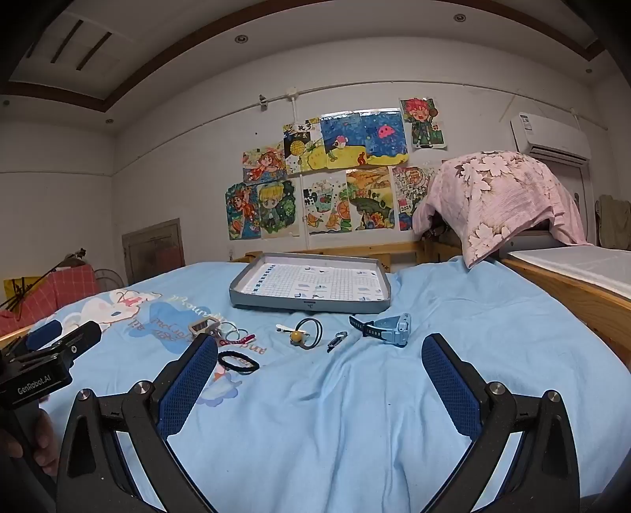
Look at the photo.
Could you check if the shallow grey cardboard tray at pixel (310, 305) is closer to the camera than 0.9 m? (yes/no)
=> Yes
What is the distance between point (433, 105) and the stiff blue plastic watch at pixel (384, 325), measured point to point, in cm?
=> Close to 143.0 cm.
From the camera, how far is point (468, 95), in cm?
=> I'd estimate 102.9 cm.
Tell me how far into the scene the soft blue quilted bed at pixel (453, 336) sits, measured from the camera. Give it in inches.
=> Maybe 10.4 in.
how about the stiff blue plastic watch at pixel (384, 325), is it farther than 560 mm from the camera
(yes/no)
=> No
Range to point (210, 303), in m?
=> Point (210, 303) sits about 0.504 m away.
